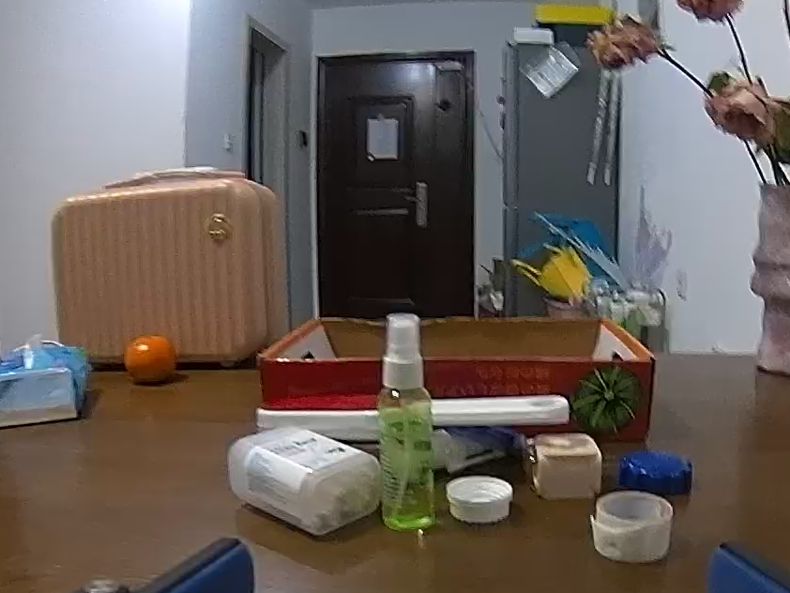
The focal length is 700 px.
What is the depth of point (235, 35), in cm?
324.8
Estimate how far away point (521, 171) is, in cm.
326.9
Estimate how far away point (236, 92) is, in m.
3.399
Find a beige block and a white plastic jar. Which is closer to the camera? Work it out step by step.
Beige block: at (564, 465), depth ≈ 45.9 cm
White plastic jar: at (303, 479), depth ≈ 39.7 cm
Depths: 39.7 < 45.9
Answer: white plastic jar
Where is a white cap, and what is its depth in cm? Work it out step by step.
Location: (478, 498)
Opposite edges: (447, 500), (512, 500)
Size in pixels = 512 - 447 = 65 px
Real size ≈ 4.1 cm
Depth = focal length × real size / size in pixels = 700 × 4.1 / 65 = 44.2 cm
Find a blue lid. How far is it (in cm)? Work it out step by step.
Location: (655, 472)
Opposite edges: (617, 468), (692, 478)
Size in pixels = √((692 - 617)² + (478 - 468)²) = 76 px
Real size ≈ 5.4 cm
Depth = focal length × real size / size in pixels = 700 × 5.4 / 76 = 49.7 cm
